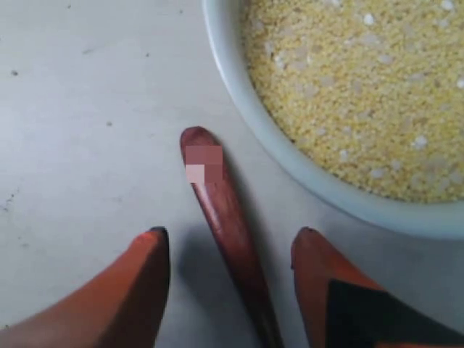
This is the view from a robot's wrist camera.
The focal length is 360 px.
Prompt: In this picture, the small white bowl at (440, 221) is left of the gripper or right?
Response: Right.

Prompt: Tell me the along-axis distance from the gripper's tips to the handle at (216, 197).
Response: 10 millimeters.

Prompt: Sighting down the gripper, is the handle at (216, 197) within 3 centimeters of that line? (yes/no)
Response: Yes.

